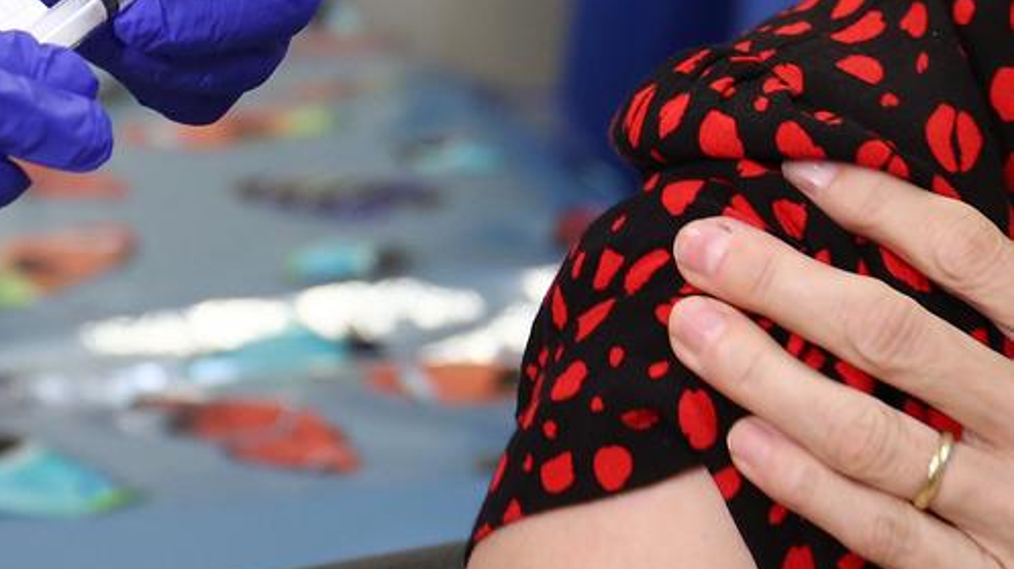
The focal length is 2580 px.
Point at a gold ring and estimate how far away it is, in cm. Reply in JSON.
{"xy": [935, 472], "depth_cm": 56.2}
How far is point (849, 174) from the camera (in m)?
0.57
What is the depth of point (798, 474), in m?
0.55
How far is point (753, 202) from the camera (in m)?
0.58
